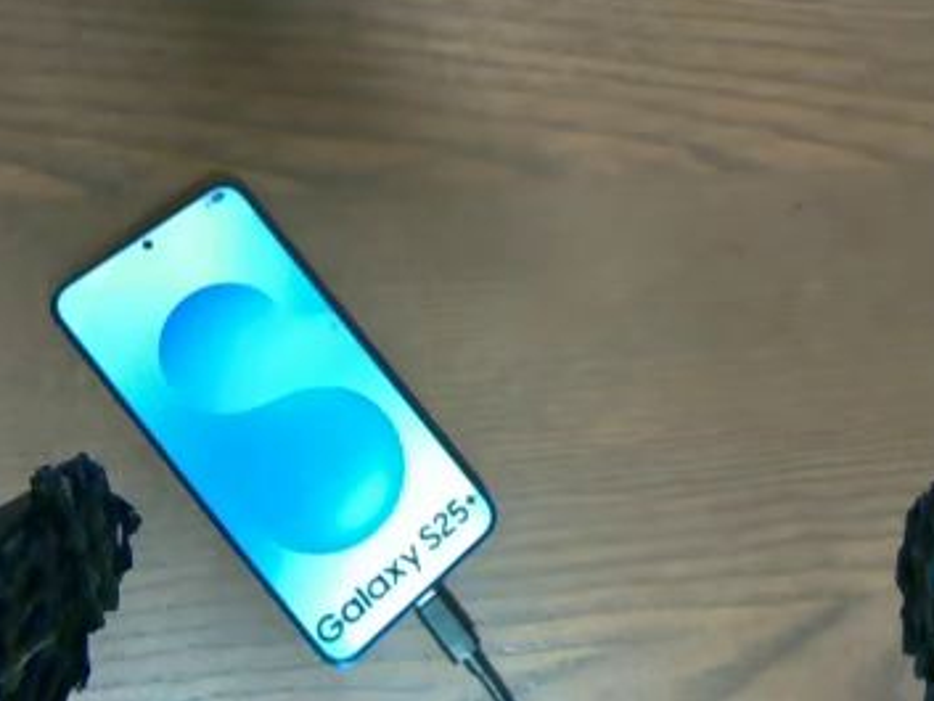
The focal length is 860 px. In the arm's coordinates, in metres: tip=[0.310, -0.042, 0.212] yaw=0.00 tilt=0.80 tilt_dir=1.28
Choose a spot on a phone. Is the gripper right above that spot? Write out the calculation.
Phone: pixel (313, 461)
Spot straight below the gripper: (329, 506)
Offset right in the image ≈ -0.006 m
Offset up in the image ≈ 0.015 m
Image right, in the arm's axes = (cos(yaw), sin(yaw)) = (cos(0.00), sin(0.00)) = (1.000, 0.000)
Image up, in the arm's axes = (-sin(yaw), cos(yaw)) = (0.000, 1.000)
Move = offset right × image right + offset up × image up = -0.006 × (1.000, 0.000) + 0.015 × (0.000, 1.000) = (-0.006, 0.015) m
Goal = tip + move = (0.310, -0.042) + (-0.006, 0.015) = (0.304, -0.027) m
Distance to move = √((-0.006)² + 0.015²) = 0.016 m
Lined up (within 0.02 m)? 0.016 < 0.02, so yes
